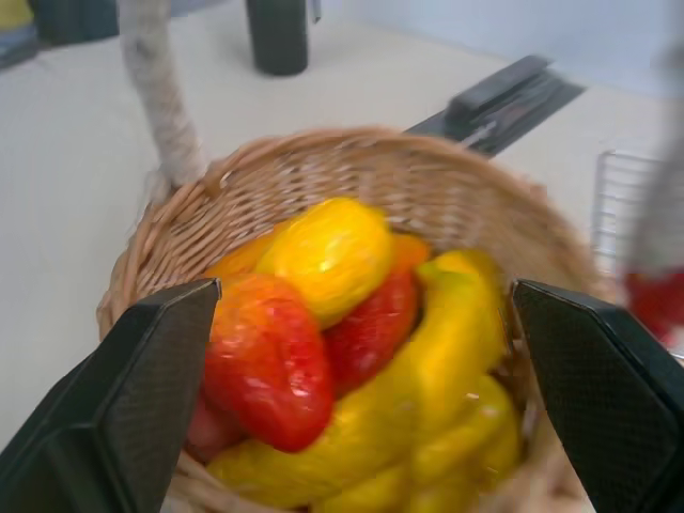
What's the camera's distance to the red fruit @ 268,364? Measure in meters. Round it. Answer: approximately 0.15 meters
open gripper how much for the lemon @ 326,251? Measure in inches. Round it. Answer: approximately 2 inches
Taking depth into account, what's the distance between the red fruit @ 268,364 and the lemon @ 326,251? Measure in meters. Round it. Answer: approximately 0.06 meters
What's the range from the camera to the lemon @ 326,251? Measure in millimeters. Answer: approximately 186 millimeters
